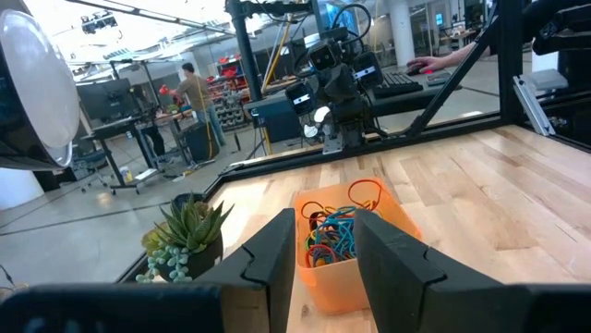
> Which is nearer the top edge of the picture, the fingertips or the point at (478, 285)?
the fingertips
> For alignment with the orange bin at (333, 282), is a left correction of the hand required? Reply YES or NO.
NO
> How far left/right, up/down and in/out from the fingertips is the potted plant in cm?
left: 14.2, down: 14.1, forward: 19.4
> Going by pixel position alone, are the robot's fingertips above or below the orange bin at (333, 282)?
above
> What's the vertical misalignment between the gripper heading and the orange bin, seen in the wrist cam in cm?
down: 11.6
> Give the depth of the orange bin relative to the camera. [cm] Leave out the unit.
24.5
